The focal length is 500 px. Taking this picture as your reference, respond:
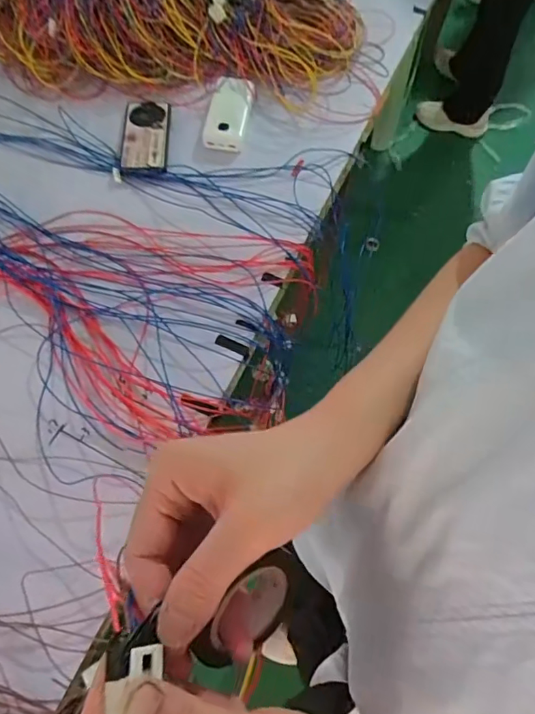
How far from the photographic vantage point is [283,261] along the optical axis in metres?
0.738

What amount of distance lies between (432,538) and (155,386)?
0.492 metres

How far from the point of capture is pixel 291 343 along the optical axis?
1.034 metres

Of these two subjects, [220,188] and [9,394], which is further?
[220,188]

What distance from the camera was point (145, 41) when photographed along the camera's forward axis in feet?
2.754

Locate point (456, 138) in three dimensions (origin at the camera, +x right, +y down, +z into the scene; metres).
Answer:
(0.668, -0.774, 1.770)

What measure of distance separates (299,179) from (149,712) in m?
0.749

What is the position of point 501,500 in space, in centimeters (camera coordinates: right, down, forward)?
(8.9, 5.4, 18.9)

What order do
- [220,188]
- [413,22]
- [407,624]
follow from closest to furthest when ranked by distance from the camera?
[407,624], [220,188], [413,22]

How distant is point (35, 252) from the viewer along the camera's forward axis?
72.4 cm

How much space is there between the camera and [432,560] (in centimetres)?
21.7

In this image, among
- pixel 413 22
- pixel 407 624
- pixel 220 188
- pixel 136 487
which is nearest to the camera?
pixel 407 624

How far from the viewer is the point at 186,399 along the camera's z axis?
64.9 cm

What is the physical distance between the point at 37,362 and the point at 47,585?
0.904 ft

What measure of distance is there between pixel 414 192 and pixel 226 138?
46.17 inches

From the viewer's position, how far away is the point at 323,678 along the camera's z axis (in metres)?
0.325

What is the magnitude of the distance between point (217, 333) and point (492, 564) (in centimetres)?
53.7

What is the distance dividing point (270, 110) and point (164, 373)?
1.638 ft

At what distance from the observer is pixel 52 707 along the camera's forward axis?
0.521m

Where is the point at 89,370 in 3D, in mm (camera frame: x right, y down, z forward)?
(-236, 18, 661)

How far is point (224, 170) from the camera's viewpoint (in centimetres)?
79.8

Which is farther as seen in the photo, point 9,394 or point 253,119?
point 253,119
